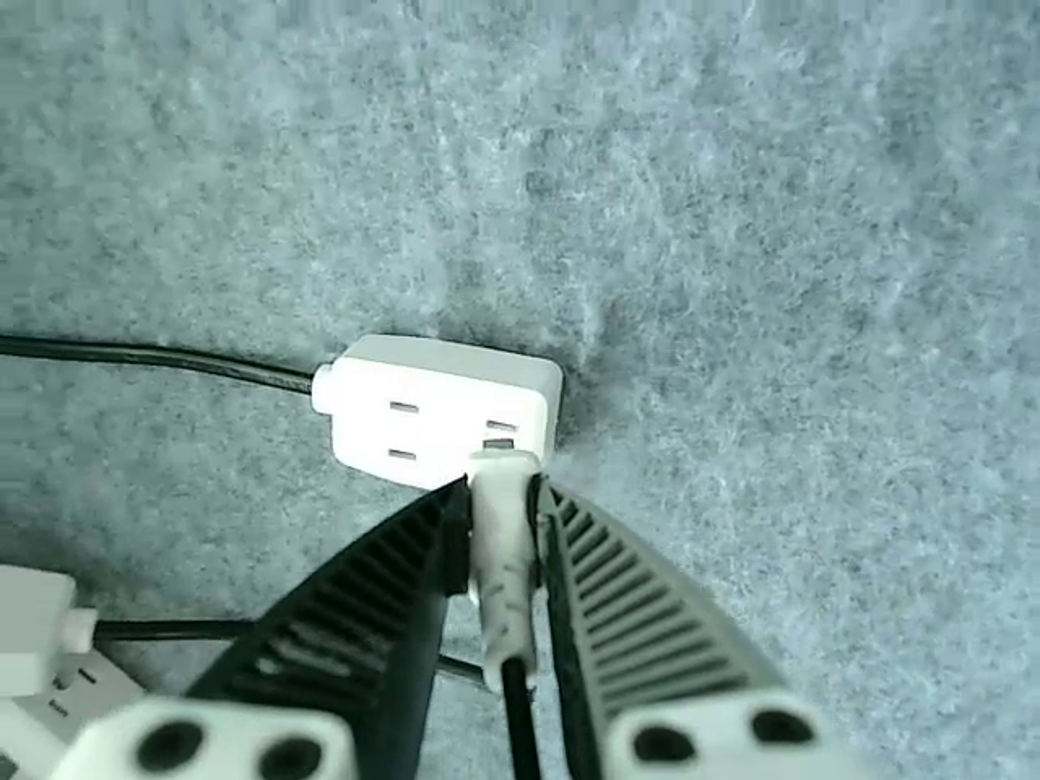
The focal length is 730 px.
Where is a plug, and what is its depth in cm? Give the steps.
Position in the image: (413, 405)
Edges: (312, 397), (555, 431)
Size in pixels = sqrt((555 - 312)^2 + (431 - 397)^2) = 245 px
Physical size: about 5.7 cm
Distance = focal length * physical size / size in pixels = 730 * 5.7 / 245 = 17.0 cm
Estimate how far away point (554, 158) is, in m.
0.158
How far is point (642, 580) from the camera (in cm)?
10.2
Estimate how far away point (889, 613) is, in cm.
18.5
